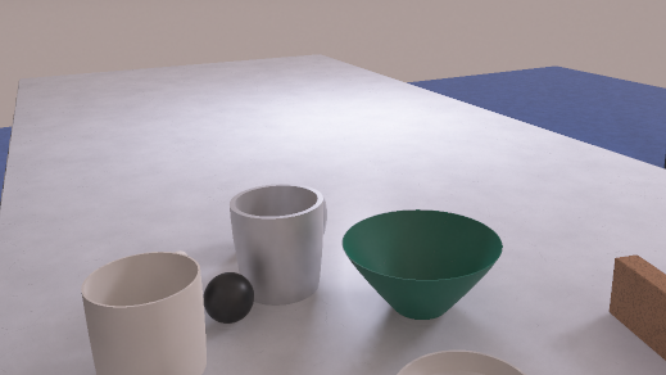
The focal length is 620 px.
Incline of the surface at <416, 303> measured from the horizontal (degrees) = 53
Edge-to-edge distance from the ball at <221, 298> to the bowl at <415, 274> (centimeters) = 9
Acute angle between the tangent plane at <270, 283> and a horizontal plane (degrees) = 84
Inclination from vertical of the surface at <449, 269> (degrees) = 38
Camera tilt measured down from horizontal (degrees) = 21
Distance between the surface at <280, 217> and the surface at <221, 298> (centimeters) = 8
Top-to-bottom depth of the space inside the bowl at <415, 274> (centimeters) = 6
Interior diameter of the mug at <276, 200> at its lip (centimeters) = 8
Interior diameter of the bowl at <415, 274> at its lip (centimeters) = 14
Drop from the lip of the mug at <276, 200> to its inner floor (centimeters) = 8
